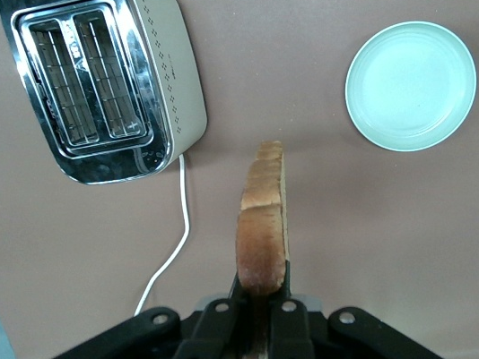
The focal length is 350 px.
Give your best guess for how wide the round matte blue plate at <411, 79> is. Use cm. 20.0 cm
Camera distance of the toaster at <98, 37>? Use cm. 38.7 cm
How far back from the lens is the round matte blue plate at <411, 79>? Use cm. 54.7 cm
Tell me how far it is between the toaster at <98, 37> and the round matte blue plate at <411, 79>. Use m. 0.439 m
